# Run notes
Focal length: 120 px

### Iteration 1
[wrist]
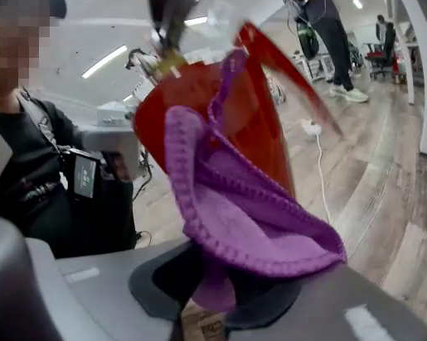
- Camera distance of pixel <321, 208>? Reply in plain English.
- In this image, the depth of pixel <321, 208> is roughly 11.4 in.
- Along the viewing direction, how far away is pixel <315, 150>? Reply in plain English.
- Pixel <315, 150> is at a depth of 20.2 in.
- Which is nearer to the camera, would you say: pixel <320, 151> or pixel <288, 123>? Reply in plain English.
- Weighing pixel <320, 151> against pixel <288, 123> for camera distance, the nearer is pixel <320, 151>.
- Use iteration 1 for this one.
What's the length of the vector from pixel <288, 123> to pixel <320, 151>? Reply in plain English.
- Between pixel <288, 123> and pixel <320, 151>, the distance is 23.7 in.
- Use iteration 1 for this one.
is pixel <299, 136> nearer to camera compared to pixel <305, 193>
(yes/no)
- No

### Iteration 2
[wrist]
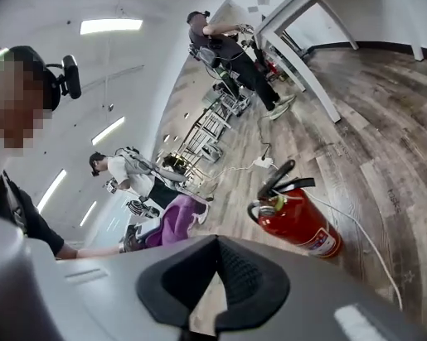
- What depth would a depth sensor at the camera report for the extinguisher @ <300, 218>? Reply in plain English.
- In this image, the depth of the extinguisher @ <300, 218> is roughly 8.2 in.
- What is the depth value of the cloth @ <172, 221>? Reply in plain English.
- In this image, the depth of the cloth @ <172, 221> is roughly 8.4 in.
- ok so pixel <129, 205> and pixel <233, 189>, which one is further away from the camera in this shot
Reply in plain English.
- Given pixel <129, 205> and pixel <233, 189>, the farther one from the lens is pixel <129, 205>.
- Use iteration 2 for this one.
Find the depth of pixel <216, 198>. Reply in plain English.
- The distance between the lens and pixel <216, 198> is 61.7 in.
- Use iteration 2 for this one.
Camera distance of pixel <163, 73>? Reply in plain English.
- Relative to the camera, pixel <163, 73> sits at a depth of 121.1 in.
